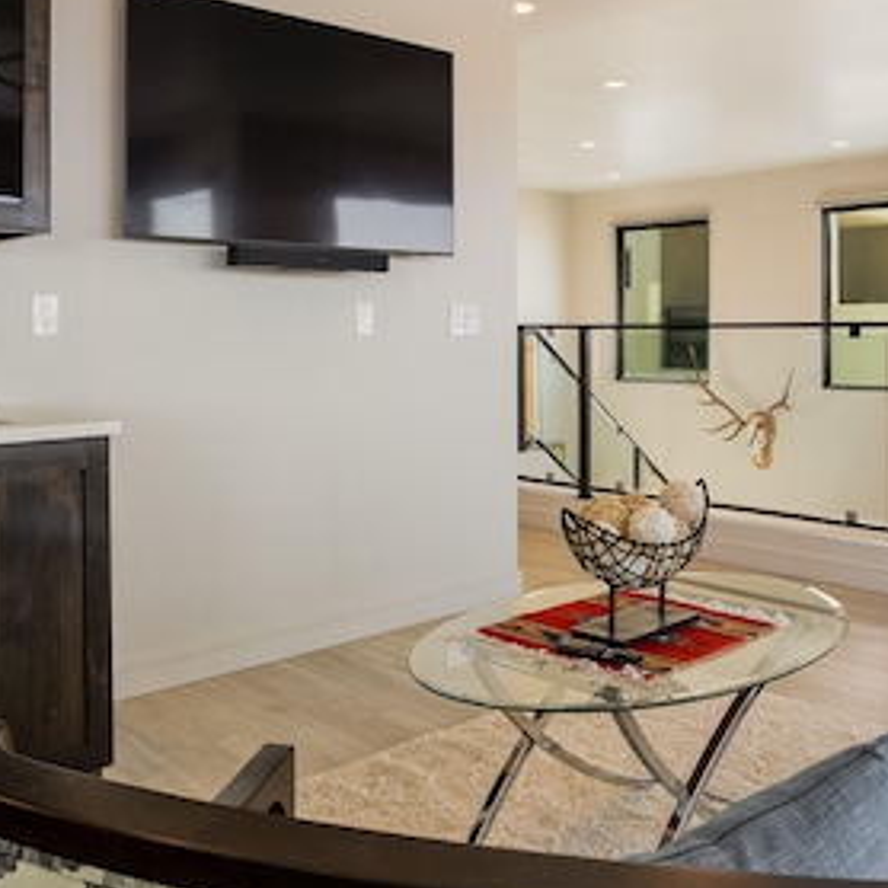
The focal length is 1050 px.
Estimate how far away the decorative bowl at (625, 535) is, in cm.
206.4
